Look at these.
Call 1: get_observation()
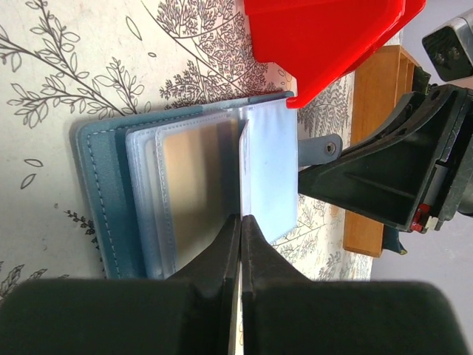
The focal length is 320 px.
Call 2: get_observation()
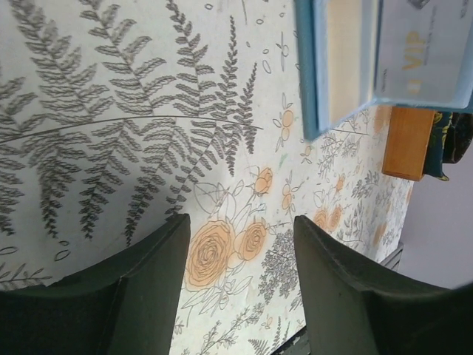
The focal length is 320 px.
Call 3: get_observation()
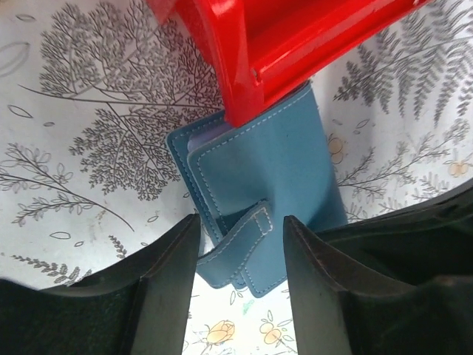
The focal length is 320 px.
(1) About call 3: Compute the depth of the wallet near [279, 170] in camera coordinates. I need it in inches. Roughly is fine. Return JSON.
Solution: {"value_in": 6}
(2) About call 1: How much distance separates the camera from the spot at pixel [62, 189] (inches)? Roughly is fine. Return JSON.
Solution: {"value_in": 4}
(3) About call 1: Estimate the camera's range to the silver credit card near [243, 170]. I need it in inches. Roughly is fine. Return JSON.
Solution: {"value_in": 6}
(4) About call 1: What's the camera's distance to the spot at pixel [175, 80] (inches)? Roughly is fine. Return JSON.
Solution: {"value_in": 5}
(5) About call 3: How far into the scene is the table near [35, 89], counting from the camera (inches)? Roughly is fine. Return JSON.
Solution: {"value_in": 5}
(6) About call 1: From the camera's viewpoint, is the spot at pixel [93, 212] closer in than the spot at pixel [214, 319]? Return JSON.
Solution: {"value": false}
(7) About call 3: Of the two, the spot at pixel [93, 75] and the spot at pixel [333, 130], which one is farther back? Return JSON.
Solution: {"value": "spot at pixel [333, 130]"}
